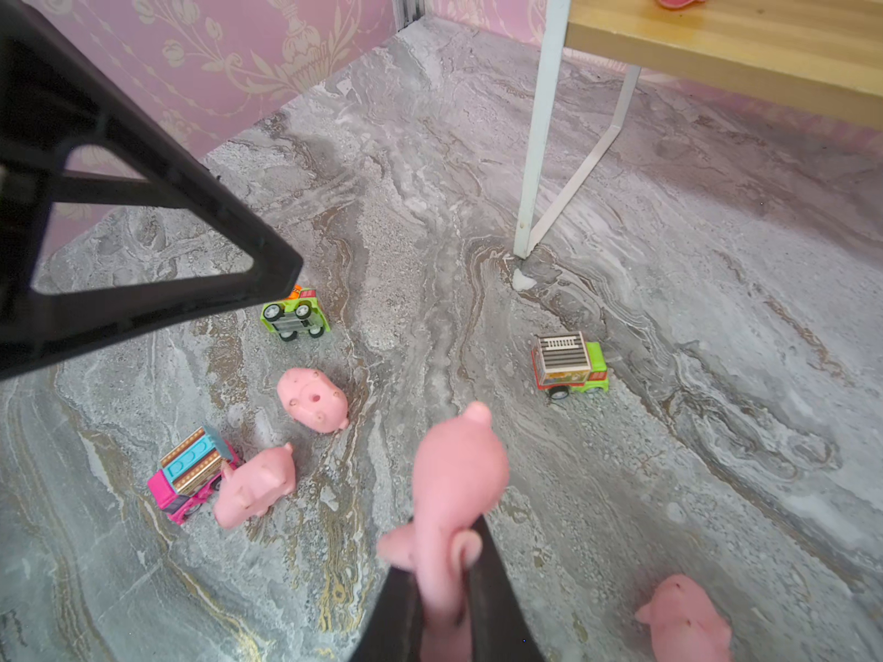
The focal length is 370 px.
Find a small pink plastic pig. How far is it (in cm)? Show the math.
Pixel: (261, 481)
Edge pixels: (247, 462), (262, 514)
Size in pixels = √((262 - 247)² + (514 - 462)²) = 54 px
Physical size ≈ 3.2 cm
Depth = focal length × physical size / size in pixels = 370 × 3.2 / 54 = 21.9 cm
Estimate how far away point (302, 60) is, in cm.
53.5
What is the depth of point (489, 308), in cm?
29.7
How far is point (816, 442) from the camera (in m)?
0.232
